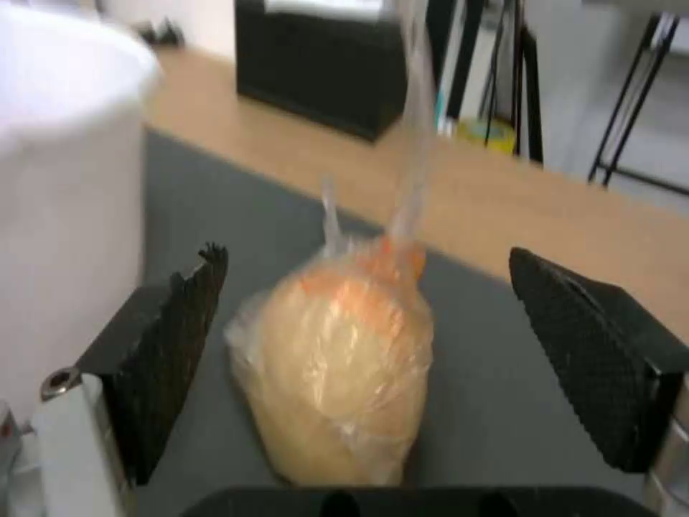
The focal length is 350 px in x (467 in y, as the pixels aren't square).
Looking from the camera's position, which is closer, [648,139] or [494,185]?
[494,185]

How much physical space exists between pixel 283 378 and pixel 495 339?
131mm

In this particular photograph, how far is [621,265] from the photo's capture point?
10.87 inches

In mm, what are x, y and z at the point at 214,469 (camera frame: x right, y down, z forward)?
(-49, 60, 131)

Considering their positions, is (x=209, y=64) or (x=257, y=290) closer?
(x=257, y=290)

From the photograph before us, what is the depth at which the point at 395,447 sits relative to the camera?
12.2cm

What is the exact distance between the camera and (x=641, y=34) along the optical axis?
1.943 m

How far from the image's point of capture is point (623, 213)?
348mm

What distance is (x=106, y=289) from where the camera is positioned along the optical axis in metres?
0.156

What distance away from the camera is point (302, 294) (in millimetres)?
131

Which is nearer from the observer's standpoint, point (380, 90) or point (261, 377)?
point (261, 377)

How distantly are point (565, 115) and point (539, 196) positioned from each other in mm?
2345

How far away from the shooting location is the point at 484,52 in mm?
1358

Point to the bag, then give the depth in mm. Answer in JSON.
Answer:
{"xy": [338, 365], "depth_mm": 118}

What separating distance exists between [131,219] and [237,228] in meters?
0.078

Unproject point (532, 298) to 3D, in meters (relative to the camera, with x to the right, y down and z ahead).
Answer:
(0.061, 0.010, 0.113)

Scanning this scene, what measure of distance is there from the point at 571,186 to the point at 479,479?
1.074 ft

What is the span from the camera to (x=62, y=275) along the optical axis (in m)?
0.128
